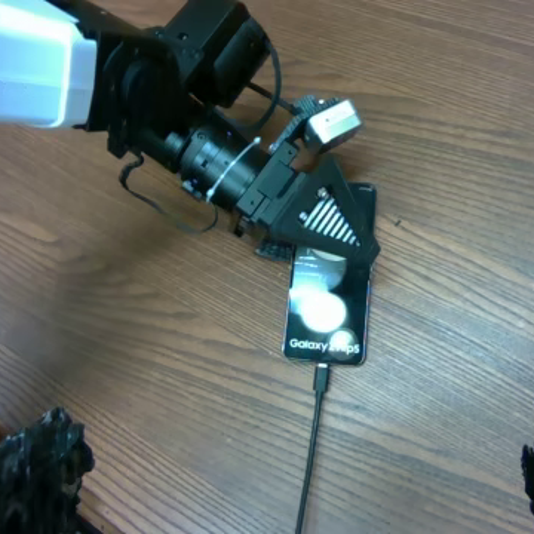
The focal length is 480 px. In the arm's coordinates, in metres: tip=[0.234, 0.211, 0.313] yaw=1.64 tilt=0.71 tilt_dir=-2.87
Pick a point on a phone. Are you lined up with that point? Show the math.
Phone: at (330, 284)
Where the gripper would land, going straight down: (383, 407)
Offset right in the image ≈ -0.044 m
Offset up in the image ≈ 0.105 m
Image right, in the arm's axes = (cos(yaw), sin(yaw)) = (cos(1.64), sin(1.64)) = (-0.069, 0.998)
Image up, in the arm's axes = (-sin(yaw), cos(yaw)) = (-0.998, -0.069)
Move = offset right × image right + offset up × image up = -0.044 × (-0.069, 0.998) + 0.105 × (-0.998, -0.069) = (-0.102, -0.051) m
Target = tip + move = (0.234, 0.211) + (-0.102, -0.051) = (0.132, 0.160) m
Distance to move = √((-0.102)² + (-0.051)²) = 0.114 m
Lined up (within 0.02 m)? 0.114 ≥ 0.02, so no
